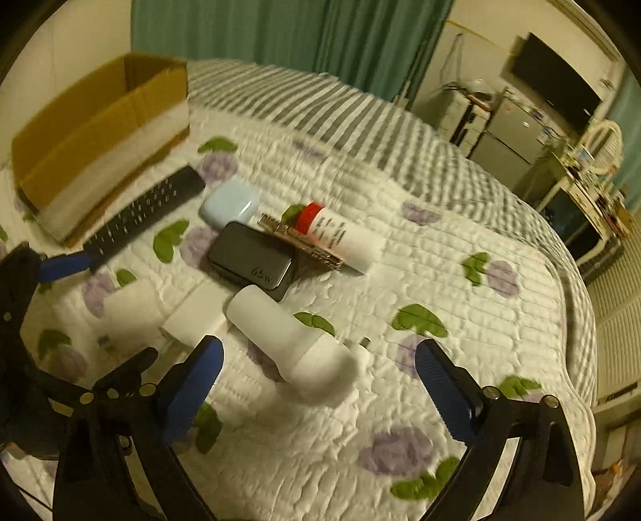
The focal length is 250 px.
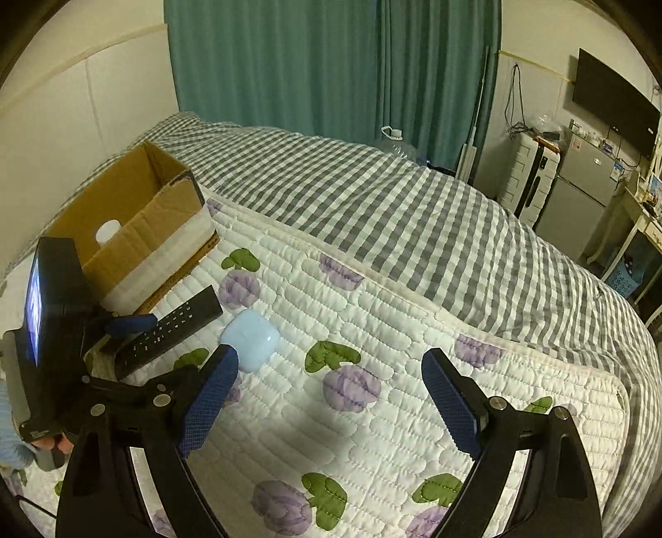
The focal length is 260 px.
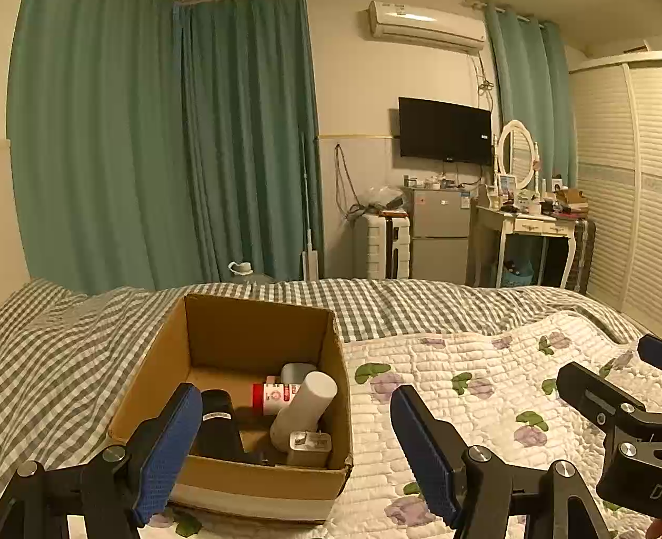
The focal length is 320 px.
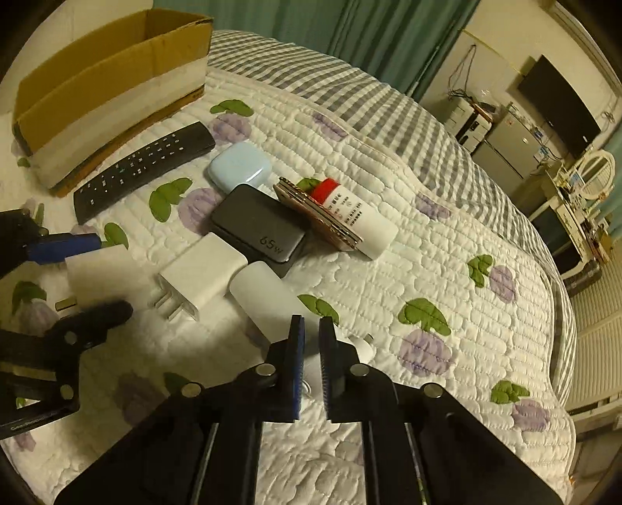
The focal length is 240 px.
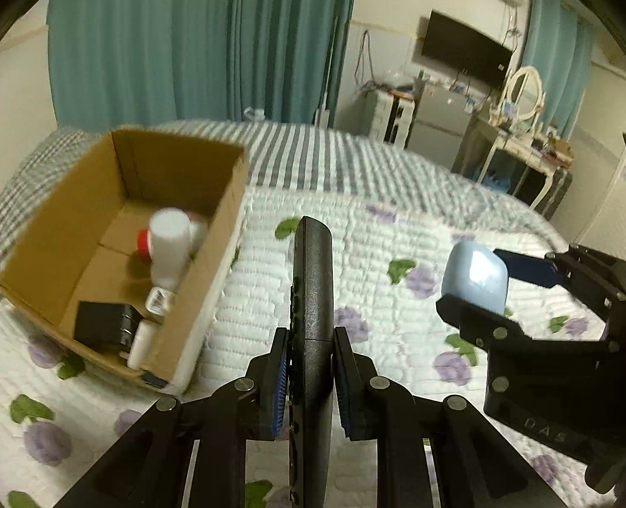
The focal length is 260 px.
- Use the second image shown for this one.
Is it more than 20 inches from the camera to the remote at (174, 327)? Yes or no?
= no
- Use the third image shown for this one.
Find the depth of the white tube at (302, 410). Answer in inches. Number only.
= 10.7
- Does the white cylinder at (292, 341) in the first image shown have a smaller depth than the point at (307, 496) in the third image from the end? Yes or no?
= yes
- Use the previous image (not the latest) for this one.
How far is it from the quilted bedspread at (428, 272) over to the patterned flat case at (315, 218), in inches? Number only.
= 4.5
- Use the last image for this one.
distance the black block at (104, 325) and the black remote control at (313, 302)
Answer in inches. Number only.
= 7.5
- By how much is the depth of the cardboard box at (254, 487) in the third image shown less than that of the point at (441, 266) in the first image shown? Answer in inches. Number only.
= 1.3
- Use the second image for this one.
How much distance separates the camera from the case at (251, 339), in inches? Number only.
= 7.9
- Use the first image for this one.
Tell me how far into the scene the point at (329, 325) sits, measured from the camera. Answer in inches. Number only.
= 7.4
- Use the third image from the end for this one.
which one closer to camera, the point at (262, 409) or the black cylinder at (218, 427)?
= black cylinder at (218, 427)
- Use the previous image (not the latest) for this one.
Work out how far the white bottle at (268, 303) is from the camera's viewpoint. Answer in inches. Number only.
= 5.3
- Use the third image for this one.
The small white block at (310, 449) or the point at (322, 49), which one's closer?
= small white block at (310, 449)
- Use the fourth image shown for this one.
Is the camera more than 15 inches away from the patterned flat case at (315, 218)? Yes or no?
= no
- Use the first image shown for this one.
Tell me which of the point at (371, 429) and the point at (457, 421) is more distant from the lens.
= point at (371, 429)
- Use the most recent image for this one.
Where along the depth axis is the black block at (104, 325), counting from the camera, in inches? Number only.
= 6.2
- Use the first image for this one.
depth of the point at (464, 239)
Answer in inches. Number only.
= 9.0
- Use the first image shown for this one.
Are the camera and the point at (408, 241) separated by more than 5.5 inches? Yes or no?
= yes
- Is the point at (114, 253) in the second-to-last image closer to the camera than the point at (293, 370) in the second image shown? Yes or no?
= yes
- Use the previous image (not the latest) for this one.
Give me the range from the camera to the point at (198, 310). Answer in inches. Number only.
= 5.1
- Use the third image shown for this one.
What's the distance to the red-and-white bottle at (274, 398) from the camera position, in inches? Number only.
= 12.5
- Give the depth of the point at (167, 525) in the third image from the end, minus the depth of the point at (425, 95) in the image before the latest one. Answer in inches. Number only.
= -48.9
